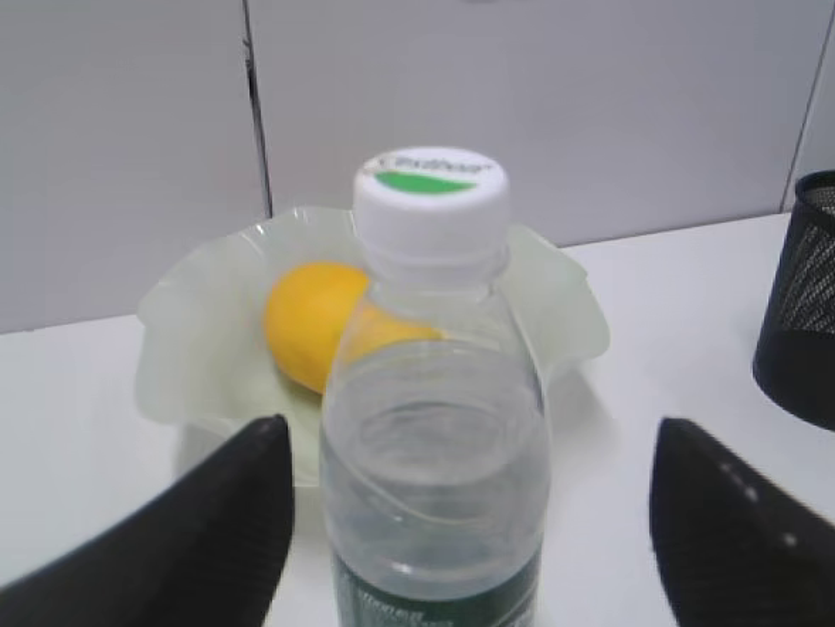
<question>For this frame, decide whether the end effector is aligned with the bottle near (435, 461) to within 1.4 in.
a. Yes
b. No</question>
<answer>a.</answer>
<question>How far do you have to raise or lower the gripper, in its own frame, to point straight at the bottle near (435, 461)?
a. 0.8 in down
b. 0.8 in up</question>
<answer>a.</answer>
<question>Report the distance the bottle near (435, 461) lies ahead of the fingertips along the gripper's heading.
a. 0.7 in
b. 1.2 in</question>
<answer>b.</answer>
